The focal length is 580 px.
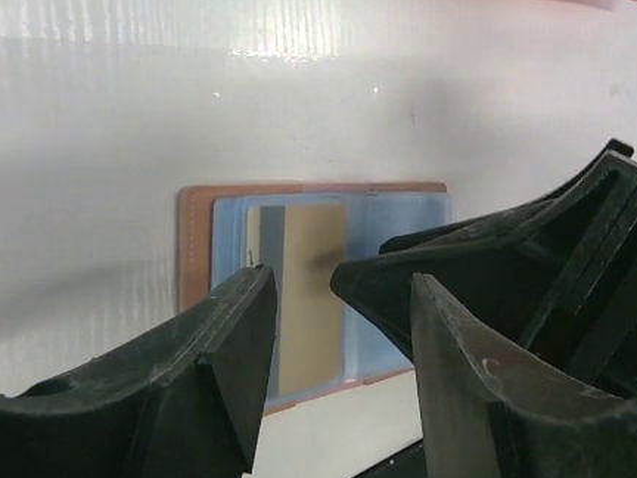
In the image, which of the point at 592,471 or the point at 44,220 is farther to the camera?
the point at 44,220

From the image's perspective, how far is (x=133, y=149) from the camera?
214 millimetres

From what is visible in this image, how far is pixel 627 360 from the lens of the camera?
19.1cm

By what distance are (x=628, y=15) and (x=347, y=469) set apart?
1.314 ft

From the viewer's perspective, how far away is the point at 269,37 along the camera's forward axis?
0.24 metres

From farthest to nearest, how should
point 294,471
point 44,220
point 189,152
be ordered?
1. point 294,471
2. point 189,152
3. point 44,220

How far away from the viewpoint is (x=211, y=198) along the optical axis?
23.4cm

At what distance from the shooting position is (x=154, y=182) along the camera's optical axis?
22.0 centimetres

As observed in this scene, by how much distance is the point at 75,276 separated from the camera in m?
0.21

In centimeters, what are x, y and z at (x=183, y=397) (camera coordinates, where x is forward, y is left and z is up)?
(7.8, 1.8, -2.1)

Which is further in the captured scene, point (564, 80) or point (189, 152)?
point (564, 80)

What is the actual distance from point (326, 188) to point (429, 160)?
0.07 m

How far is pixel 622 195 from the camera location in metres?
0.17

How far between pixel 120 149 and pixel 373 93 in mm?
127

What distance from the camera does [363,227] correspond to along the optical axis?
28.4 centimetres

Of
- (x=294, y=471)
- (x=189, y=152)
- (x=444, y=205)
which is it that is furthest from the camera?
(x=444, y=205)

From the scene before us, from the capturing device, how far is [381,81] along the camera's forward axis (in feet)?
0.93

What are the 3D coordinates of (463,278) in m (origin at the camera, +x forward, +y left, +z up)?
(0.208, -0.053, -0.014)

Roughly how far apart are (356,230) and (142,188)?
10.6cm

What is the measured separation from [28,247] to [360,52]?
0.543 ft

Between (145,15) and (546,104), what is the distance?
10.81 inches

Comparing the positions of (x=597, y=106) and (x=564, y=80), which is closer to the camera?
(x=564, y=80)

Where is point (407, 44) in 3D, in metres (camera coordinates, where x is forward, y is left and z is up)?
(0.291, -0.046, 0.100)
